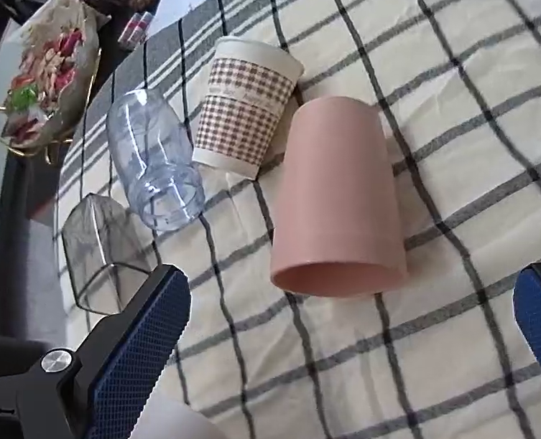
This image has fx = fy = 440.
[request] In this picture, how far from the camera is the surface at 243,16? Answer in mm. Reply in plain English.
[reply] The z-distance from the camera to the surface at 243,16 is 419 mm.
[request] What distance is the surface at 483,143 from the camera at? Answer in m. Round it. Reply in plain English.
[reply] The z-distance from the camera to the surface at 483,143 is 0.24 m.
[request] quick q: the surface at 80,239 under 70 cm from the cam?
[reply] Yes.
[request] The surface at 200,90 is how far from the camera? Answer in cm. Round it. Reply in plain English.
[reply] The camera sees the surface at 200,90 at a depth of 42 cm.
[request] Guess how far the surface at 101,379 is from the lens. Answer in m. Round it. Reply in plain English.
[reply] The estimated depth of the surface at 101,379 from the camera is 0.08 m.
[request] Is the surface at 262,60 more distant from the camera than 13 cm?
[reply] Yes.
